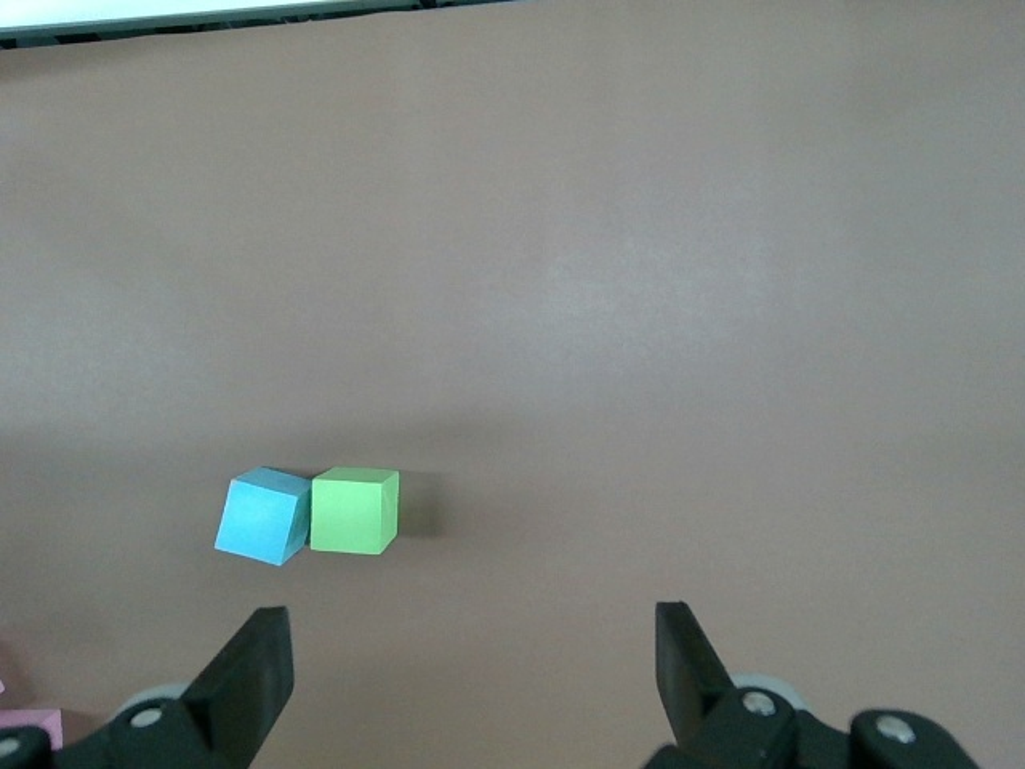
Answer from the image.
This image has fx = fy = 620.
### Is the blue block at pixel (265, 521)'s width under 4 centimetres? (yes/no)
No

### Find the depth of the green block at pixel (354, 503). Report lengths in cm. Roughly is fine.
51 centimetres

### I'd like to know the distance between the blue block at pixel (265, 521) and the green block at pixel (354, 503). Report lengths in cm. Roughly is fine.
8 centimetres

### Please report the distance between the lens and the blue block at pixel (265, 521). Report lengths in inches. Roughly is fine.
20 inches

